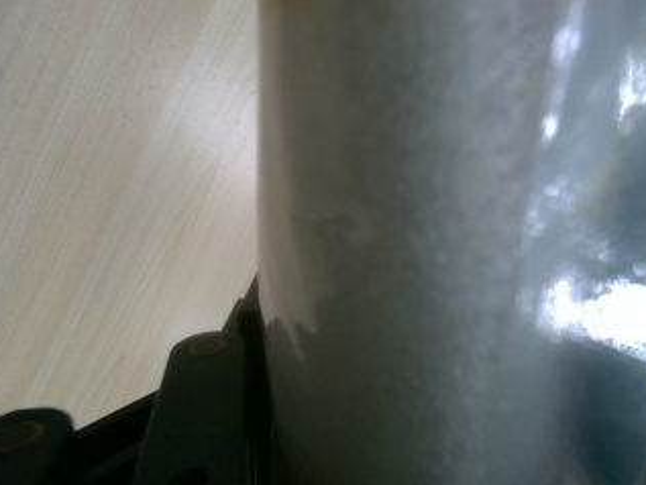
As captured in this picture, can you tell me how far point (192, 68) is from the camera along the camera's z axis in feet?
0.777

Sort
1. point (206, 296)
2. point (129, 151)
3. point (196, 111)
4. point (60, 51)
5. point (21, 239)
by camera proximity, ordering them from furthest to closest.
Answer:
point (206, 296), point (196, 111), point (129, 151), point (21, 239), point (60, 51)

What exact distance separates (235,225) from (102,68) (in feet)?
0.609

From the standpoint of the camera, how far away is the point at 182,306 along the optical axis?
34.7cm

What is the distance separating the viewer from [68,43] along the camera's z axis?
0.173m

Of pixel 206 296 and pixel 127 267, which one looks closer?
pixel 127 267

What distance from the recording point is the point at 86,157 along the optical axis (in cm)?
20.4

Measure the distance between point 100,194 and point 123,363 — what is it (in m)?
0.140

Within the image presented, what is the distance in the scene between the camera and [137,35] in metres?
0.197

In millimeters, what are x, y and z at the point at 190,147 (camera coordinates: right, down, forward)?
(-77, -56, 266)

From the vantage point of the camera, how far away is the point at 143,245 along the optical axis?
0.887 feet

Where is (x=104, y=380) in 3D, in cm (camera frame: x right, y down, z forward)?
(-14.2, 9.0, 29.9)

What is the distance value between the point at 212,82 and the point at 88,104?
81 millimetres

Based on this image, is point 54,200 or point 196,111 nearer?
point 54,200

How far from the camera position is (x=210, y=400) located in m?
0.059

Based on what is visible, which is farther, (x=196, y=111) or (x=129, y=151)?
(x=196, y=111)

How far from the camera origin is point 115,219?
23.9 cm

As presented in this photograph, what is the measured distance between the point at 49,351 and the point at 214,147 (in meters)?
0.147

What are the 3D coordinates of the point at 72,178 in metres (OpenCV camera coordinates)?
(-0.111, -0.029, 0.203)

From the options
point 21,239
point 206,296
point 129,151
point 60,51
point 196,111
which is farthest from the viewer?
point 206,296

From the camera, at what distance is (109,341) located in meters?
0.284

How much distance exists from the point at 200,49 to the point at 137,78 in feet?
0.142

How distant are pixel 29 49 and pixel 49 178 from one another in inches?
2.07
